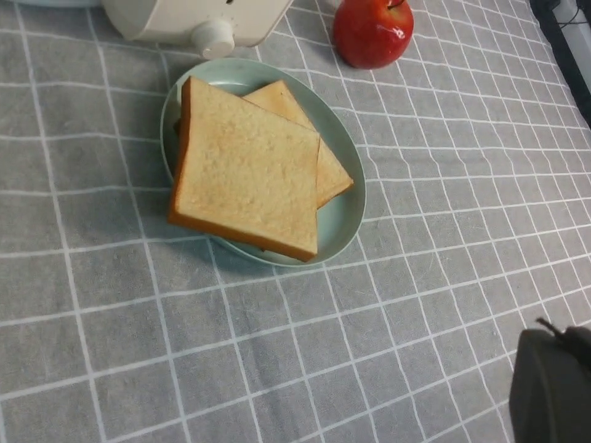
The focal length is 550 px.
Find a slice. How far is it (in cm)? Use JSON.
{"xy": [243, 197], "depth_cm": 40.1}
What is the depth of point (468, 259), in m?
0.63
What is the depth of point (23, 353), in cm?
30.9
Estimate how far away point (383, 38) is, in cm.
54.4
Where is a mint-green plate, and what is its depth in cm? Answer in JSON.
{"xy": [237, 75], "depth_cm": 47.2}
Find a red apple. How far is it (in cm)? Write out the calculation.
Location: (374, 22)
Endpoints: (333, 34), (411, 34)
Size in the image = 411 - 333 = 78 px
True size ≈ 7.8 cm
Distance from the camera = focal length × true size / size in the image = 550 × 7.8 / 78 = 55.0 cm
